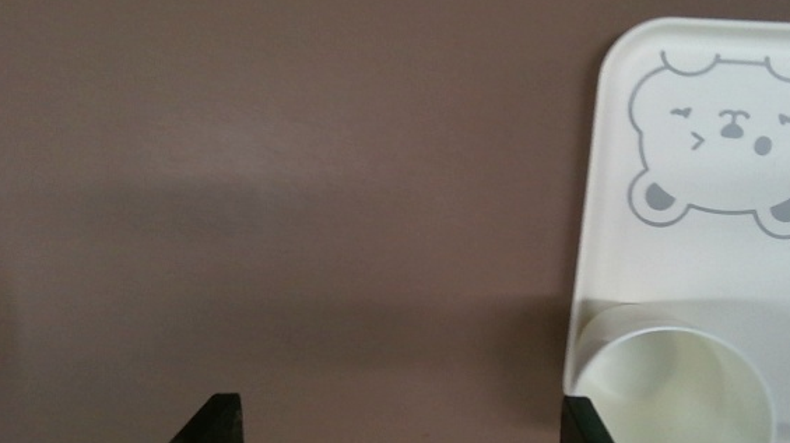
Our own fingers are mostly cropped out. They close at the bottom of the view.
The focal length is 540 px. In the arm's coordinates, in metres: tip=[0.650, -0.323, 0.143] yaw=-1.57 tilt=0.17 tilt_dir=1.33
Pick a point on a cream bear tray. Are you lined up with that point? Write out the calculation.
Cream bear tray: at (730, 213)
Where the gripper would land: (459, 316)
Offset right in the picture ≈ 0.141 m
Offset up in the picture ≈ 0.058 m
Picture right, in the arm's axes = (cos(yaw), sin(yaw)) = (cos(-1.57), sin(-1.57)) = (0.001, -1.000)
Picture up, in the arm's axes = (-sin(yaw), cos(yaw)) = (1.000, 0.001)
Move = offset right × picture right + offset up × picture up = 0.141 × (0.001, -1.000) + 0.058 × (1.000, 0.001) = (0.058, -0.141) m
Target = tip + move = (0.650, -0.323) + (0.058, -0.141) = (0.708, -0.464) m
Length of the move = √(0.058² + (-0.141)²) = 0.152 m
Lined up (within 0.02 m)? 0.152 ≥ 0.02, so no
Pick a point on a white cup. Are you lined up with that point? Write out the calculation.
White cup: at (680, 401)
Where the gripper would land: (459, 316)
Offset right in the picture ≈ 0.117 m
Offset up in the picture ≈ -0.041 m
Picture right, in the arm's axes = (cos(yaw), sin(yaw)) = (cos(-1.57), sin(-1.57)) = (0.001, -1.000)
Picture up, in the arm's axes = (-sin(yaw), cos(yaw)) = (1.000, 0.001)
Move = offset right × picture right + offset up × picture up = 0.117 × (0.001, -1.000) + (-0.041) × (1.000, 0.001) = (-0.041, -0.117) m
Target = tip + move = (0.650, -0.323) + (-0.041, -0.117) = (0.609, -0.440) m
Length of the move = √((-0.041)² + (-0.117)²) = 0.124 m
Lined up (within 0.02 m)? 0.124 ≥ 0.02, so no
